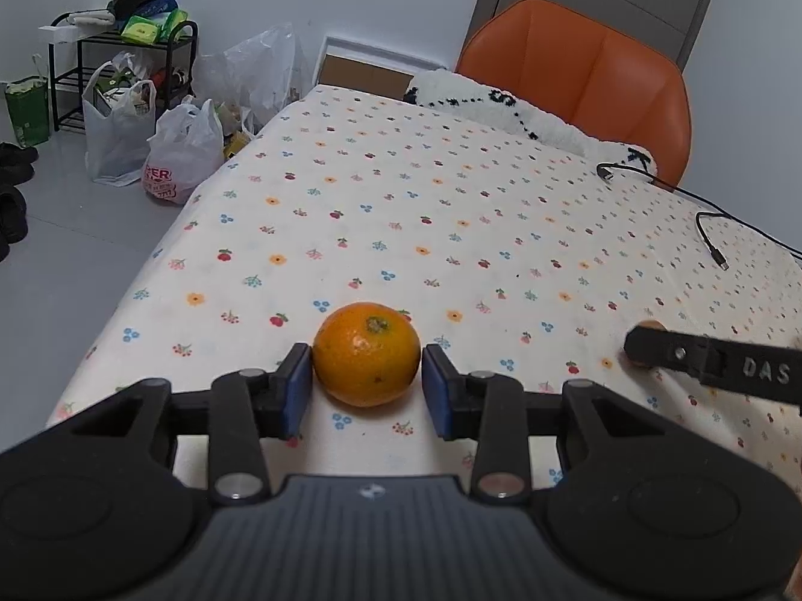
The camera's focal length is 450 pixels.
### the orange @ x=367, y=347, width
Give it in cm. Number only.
3.5

